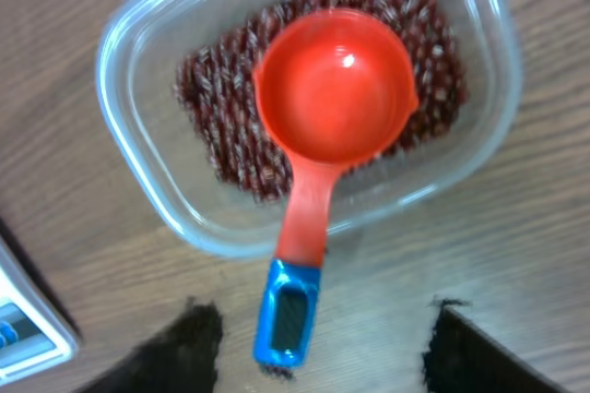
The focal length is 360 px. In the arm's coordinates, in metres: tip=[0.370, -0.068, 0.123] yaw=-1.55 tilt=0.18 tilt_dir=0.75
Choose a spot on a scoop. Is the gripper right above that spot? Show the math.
Scoop: at (337, 99)
Going straight down, the gripper lands at: (357, 191)
Error right in the picture ≈ -0.010 m
Error up in the picture ≈ 0.055 m
Picture right, in the arm's axes = (cos(yaw), sin(yaw)) = (cos(-1.55), sin(-1.55)) = (0.021, -1.000)
Picture up, in the arm's axes = (-sin(yaw), cos(yaw)) = (1.000, 0.021)
Move = error right × picture right + error up × picture up = -0.010 × (0.021, -1.000) + 0.055 × (1.000, 0.021) = (0.055, 0.011) m
Goal = tip + move = (0.370, -0.068) + (0.055, 0.011) = (0.425, -0.057) m
Distance to move = √(0.055² + 0.011²) = 0.056 m
Lined up (within 0.02 m)? 0.056 ≥ 0.02, so no
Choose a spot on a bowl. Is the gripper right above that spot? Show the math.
Bowl: at (191, 20)
Going straight down, the gripper lands at: (357, 191)
Error right in the picture ≈ -0.099 m
Error up in the picture ≈ 0.098 m
Picture right, in the arm's axes = (cos(yaw), sin(yaw)) = (cos(-1.55), sin(-1.55)) = (0.021, -1.000)
Picture up, in the arm's axes = (-sin(yaw), cos(yaw)) = (1.000, 0.021)
Move = error right × picture right + error up × picture up = -0.099 × (0.021, -1.000) + 0.098 × (1.000, 0.021) = (0.096, 0.101) m
Goal = tip + move = (0.370, -0.068) + (0.096, 0.101) = (0.466, 0.033) m
Distance to move = √(0.096² + 0.101²) = 0.139 m
Lined up (within 0.02 m)? 0.139 ≥ 0.02, so no
